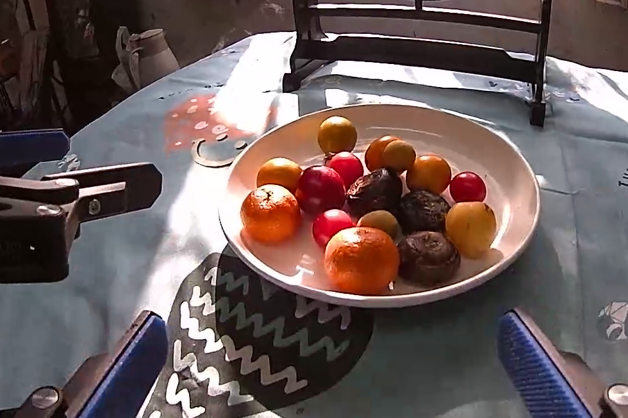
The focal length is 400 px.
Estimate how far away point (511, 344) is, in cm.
10.0
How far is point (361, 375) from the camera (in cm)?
21.4
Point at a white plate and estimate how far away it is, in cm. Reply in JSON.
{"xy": [292, 264], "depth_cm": 27.3}
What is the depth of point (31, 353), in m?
0.224
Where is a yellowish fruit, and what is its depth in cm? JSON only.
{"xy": [470, 223], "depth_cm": 25.1}
